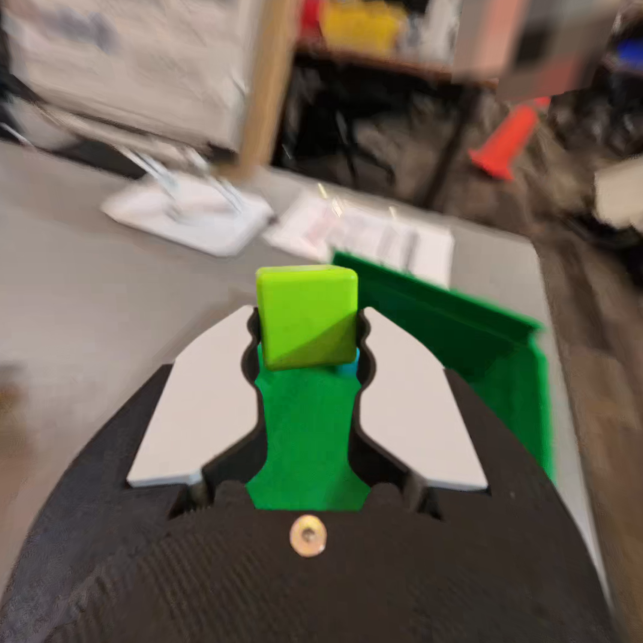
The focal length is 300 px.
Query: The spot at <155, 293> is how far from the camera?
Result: 37.7 centimetres
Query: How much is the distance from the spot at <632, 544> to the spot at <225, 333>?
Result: 139.0 centimetres
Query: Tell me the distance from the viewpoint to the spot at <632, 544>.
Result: 90.2 centimetres
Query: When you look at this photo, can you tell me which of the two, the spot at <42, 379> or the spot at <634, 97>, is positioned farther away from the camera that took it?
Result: The spot at <634, 97>
